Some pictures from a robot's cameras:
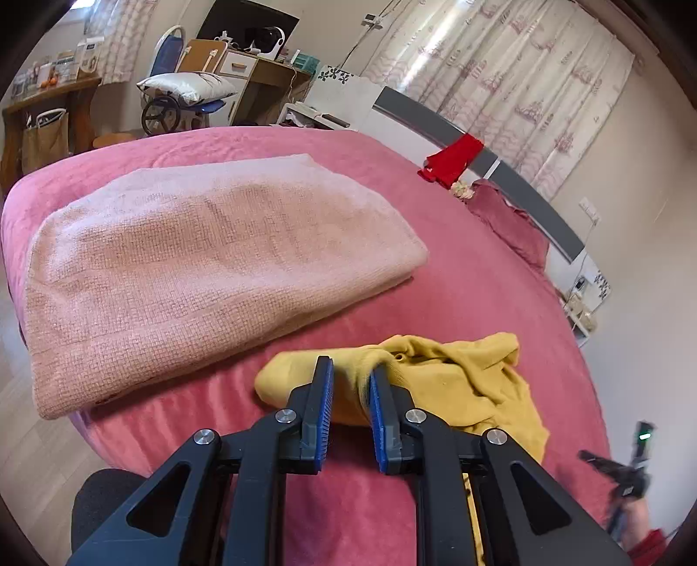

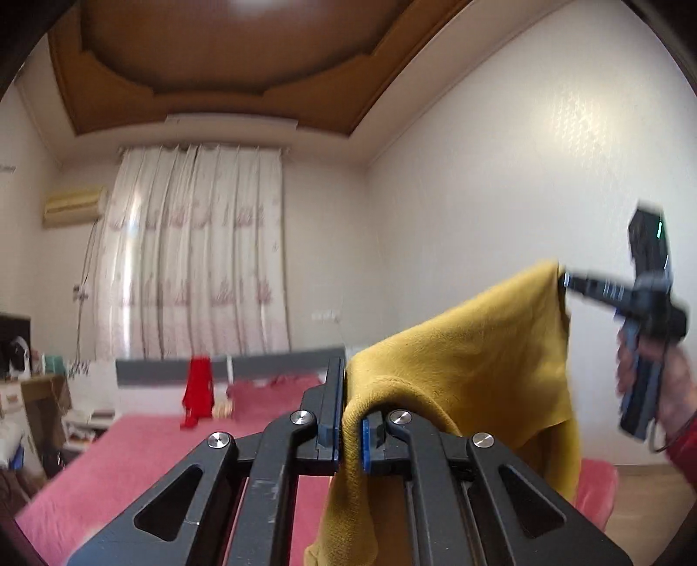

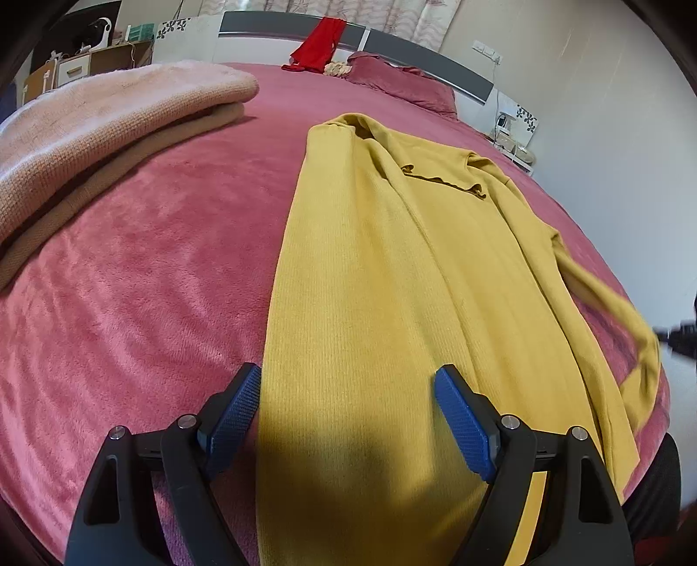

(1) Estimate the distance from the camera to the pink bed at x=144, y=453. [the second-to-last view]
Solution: 84.3 cm.
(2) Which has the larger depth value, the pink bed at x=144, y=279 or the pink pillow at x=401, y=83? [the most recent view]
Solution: The pink pillow.
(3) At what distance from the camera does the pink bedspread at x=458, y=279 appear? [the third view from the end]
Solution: 60.8 cm.
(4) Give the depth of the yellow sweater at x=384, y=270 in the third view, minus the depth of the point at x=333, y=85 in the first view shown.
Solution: -152.3 cm.
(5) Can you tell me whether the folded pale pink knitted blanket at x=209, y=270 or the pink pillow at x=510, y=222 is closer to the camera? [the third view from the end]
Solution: The folded pale pink knitted blanket.
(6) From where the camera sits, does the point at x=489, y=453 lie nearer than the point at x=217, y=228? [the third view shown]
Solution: Yes.
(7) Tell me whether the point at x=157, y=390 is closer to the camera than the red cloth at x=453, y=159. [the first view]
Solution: Yes.
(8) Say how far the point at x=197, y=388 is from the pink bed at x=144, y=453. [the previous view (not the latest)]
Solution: 77.1 cm.
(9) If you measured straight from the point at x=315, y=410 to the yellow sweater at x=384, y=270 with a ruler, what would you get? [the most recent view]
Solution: 9.5 cm.
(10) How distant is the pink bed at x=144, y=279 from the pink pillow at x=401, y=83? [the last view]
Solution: 162.7 cm.
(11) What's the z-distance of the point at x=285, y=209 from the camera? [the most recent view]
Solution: 20.3 cm.
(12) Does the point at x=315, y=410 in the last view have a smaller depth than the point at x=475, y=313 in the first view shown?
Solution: Yes.
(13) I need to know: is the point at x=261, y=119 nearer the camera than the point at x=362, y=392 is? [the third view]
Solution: No.
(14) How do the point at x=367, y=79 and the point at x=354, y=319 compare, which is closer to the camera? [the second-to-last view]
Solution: The point at x=367, y=79.
